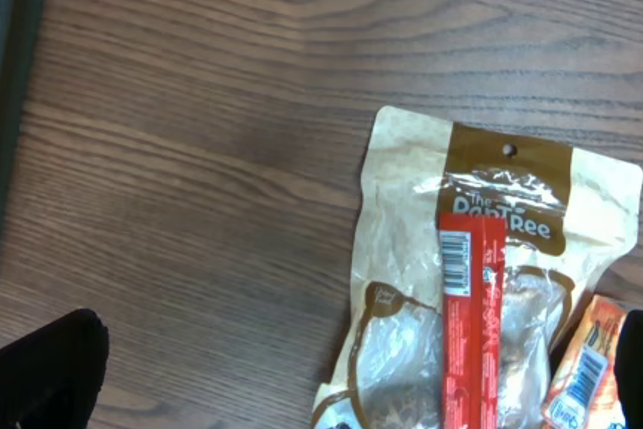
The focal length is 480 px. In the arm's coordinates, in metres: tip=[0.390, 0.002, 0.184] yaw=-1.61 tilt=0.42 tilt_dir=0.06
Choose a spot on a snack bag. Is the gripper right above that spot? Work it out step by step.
Snack bag: pixel (443, 166)
Spot straight below the gripper: (366, 214)
Gap right in the image ≈ 0.042 m
Gap up in the image ≈ 0.028 m
Image right, in the arm's axes = (cos(yaw), sin(yaw)) = (cos(-1.61), sin(-1.61)) = (-0.039, -0.999)
Image up, in the arm's axes = (-sin(yaw), cos(yaw)) = (0.999, -0.039)
Move = gap right · image right + gap up · image up = 0.042 · (-0.039, -0.999) + 0.028 · (0.999, -0.039) = (0.026, -0.043) m
Target = tip + move = (0.390, 0.002) + (0.026, -0.043) = (0.416, -0.041) m
Distance to move = √(0.026² + (-0.043)²) = 0.050 m
Lined up (within 0.02 m)? 0.050 ≥ 0.02, so no
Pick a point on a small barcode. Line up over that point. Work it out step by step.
Small barcode: pixel (456, 239)
Spot straight below the gripper: (366, 214)
Gap right in the image ≈ 0.047 m
Gap up in the image ≈ -0.009 m
Image right, in the arm's axes = (cos(yaw), sin(yaw)) = (cos(-1.61), sin(-1.61)) = (-0.039, -0.999)
Image up, in the arm's axes = (-sin(yaw), cos(yaw)) = (0.999, -0.039)
Move = gap right · image right + gap up · image up = 0.047 · (-0.039, -0.999) + (-0.009) · (0.999, -0.039) = (-0.011, -0.047) m
Target = tip + move = (0.390, 0.002) + (-0.011, -0.047) = (0.379, -0.045) m
Distance to move = √((-0.011)² + (-0.047)²) = 0.048 m
Already lined up (within 0.02 m)? 0.048 ≥ 0.02, so no
